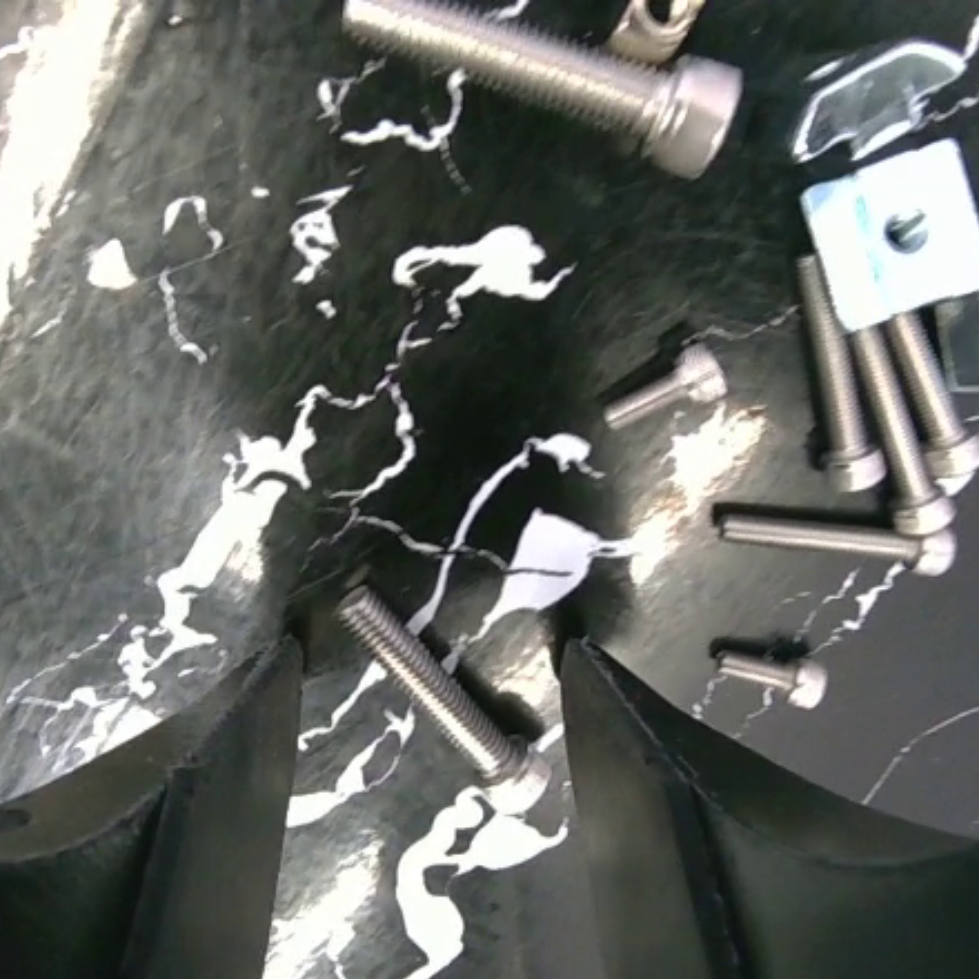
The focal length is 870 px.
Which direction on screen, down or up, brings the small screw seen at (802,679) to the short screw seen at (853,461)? up
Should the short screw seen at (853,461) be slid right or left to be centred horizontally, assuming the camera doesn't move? left
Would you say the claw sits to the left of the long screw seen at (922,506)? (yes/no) yes
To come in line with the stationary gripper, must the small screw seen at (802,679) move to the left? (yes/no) yes
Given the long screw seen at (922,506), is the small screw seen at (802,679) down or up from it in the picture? down
